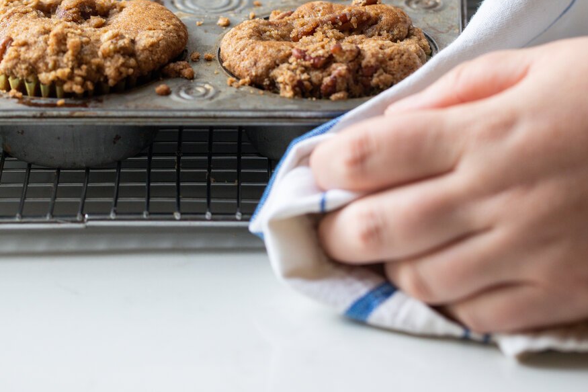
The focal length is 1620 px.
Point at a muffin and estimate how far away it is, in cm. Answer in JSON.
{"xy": [326, 50], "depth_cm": 55.8}
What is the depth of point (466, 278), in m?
0.49
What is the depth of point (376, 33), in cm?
57.8
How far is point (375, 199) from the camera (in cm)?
49.5
